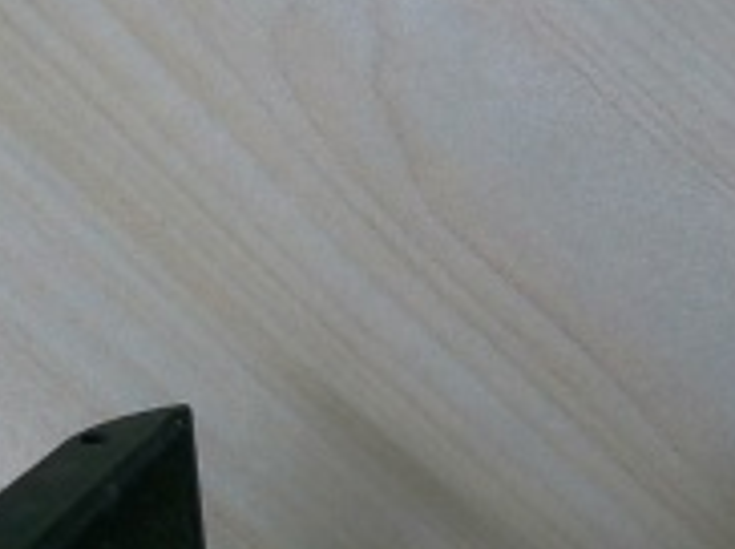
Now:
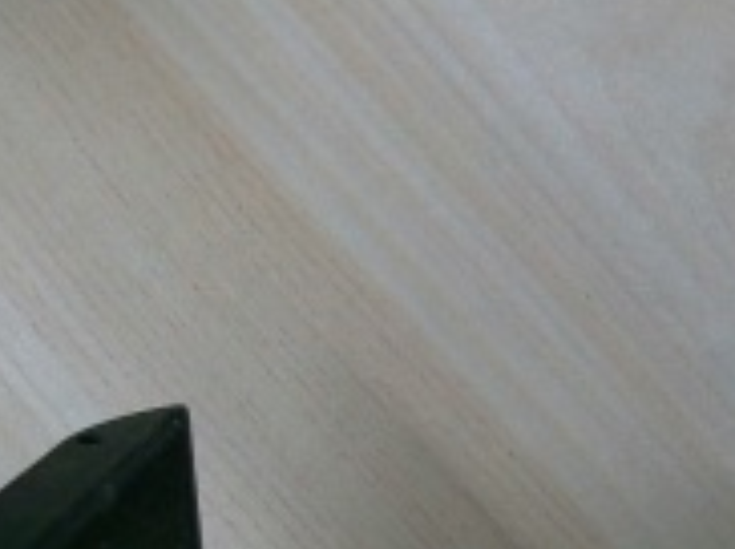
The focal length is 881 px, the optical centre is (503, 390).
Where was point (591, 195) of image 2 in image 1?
[156, 106]
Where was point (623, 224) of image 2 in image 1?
[196, 135]
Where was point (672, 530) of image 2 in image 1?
[284, 471]
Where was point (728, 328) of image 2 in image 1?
[326, 240]
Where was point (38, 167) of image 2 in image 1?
out of view
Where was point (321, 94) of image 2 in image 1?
out of view
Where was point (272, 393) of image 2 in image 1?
out of view
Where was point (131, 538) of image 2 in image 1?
on the gripper
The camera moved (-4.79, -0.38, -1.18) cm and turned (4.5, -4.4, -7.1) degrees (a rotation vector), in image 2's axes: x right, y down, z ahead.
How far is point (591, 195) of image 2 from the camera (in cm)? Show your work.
Same point in image 1: (156, 106)
Lens distortion: small
Without the rotation = (156, 106) rotated by (-4.5, 4.4, 7.1) degrees = (270, 152)
Disparity in x = 270 - 591 = -321 px
Pixels from centre = 270 - 503 = -233 px
Depth = (focal length * move right - pixels from centre * move ahead) / disparity = (881 * (-4.79) - (-233) * (-1.18)) / (-321) = (-4219.99 - 274.94) / (-321) = -4494.93 / (-321) = 14.0 cm
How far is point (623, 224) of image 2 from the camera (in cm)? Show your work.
Same point in image 1: (196, 135)
Lens distortion: small
Without the rotation = (196, 135) rotated by (-4.5, 4.4, 7.1) degrees = (303, 183)
Disparity in x = 303 - 623 = -320 px
Pixels from centre = 303 - 503 = -200 px
Depth = (focal length * move right - pixels from centre * move ahead) / disparity = (881 * (-4.79) - (-200) * (-1.18)) / (-320) = (-4219.99 - 236) / (-320) = -4455.99 / (-320) = 13.9 cm
